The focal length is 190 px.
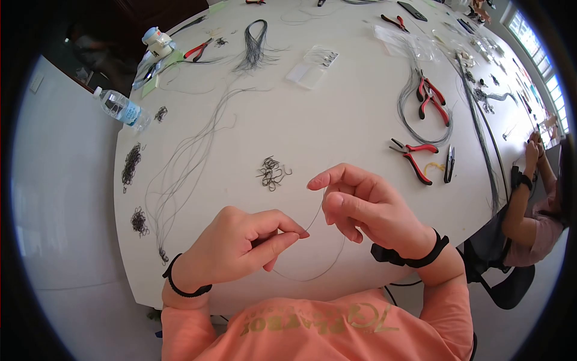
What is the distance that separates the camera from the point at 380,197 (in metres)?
0.176

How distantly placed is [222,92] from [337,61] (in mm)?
281

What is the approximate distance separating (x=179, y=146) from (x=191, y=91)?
6.27 inches

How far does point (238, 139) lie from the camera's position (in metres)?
0.353

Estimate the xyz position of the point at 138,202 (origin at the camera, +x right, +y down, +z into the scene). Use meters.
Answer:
(-0.403, 0.057, 0.352)

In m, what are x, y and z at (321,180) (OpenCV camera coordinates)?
(0.029, 0.000, 0.187)

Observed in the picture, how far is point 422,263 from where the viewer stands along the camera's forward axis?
0.197 meters

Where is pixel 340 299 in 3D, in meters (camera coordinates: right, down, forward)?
(0.069, 0.175, 0.223)

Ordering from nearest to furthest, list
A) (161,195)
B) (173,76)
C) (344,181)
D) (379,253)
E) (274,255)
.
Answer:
1. (274,255)
2. (344,181)
3. (379,253)
4. (161,195)
5. (173,76)

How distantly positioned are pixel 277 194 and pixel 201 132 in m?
0.223

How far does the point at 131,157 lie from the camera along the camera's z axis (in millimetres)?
375

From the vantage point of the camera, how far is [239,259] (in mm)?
154

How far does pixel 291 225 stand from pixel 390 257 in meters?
0.172

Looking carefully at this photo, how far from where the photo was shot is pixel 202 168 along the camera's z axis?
35.3cm

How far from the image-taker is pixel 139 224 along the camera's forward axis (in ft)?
1.097

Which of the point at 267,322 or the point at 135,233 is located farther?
the point at 135,233

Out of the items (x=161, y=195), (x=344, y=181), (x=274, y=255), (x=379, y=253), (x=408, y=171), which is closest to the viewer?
(x=274, y=255)

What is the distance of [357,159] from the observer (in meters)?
0.321

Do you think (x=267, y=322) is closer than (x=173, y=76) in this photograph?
Yes

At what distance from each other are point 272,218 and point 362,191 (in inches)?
3.93

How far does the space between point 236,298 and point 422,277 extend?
1.157 feet

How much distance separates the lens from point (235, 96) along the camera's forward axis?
0.370 metres

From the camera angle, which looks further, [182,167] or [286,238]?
[182,167]
